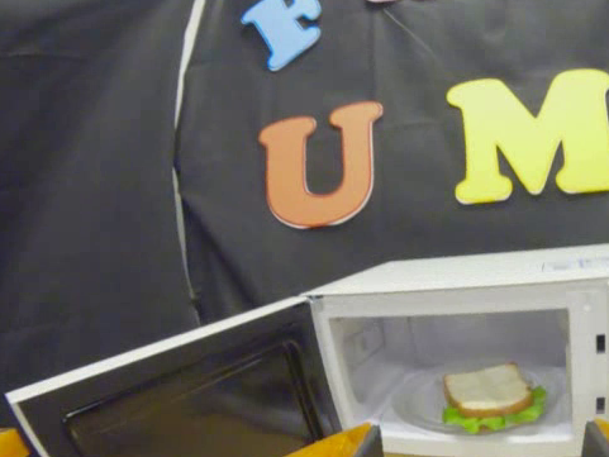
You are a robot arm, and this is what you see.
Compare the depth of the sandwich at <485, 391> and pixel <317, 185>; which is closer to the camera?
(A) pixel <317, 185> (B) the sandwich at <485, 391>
B
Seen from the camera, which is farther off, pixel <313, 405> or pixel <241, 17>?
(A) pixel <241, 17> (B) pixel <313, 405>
A
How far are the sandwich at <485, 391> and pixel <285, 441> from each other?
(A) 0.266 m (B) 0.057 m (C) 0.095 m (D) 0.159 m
A
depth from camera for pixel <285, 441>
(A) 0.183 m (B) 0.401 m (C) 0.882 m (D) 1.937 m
B
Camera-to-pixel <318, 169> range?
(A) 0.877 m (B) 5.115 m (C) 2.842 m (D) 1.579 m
A
